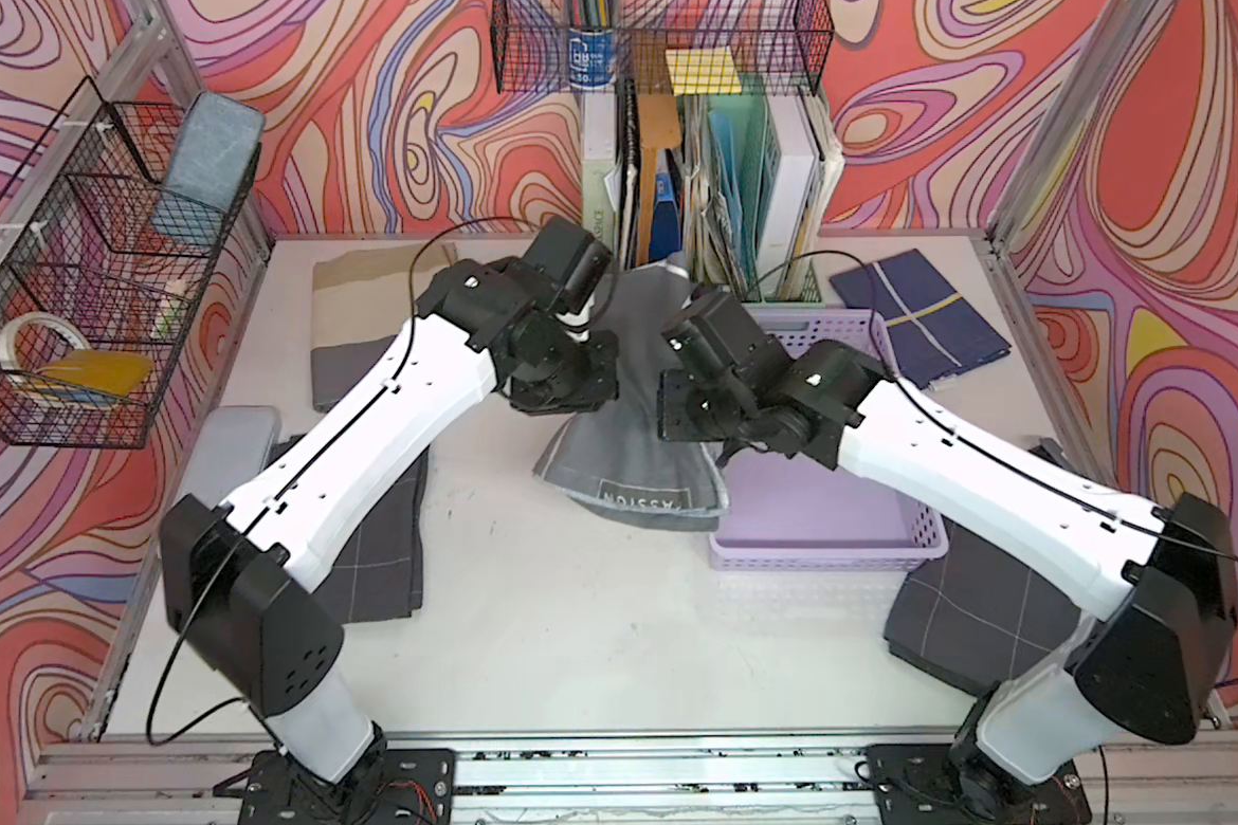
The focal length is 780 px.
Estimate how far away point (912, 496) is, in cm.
52.6
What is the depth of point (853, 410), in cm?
52.7
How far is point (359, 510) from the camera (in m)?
0.475
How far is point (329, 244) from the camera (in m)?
1.245
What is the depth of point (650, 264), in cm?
84.0
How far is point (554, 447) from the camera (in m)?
0.763
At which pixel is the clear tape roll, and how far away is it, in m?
(79, 337), 0.748 m
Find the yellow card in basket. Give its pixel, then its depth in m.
(83, 367), 0.684 m
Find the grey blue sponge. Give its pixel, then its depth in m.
(220, 138), 0.825 m
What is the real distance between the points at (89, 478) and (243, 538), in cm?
56.4
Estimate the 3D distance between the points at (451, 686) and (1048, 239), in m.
1.028
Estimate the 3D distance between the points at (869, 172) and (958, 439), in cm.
76.5
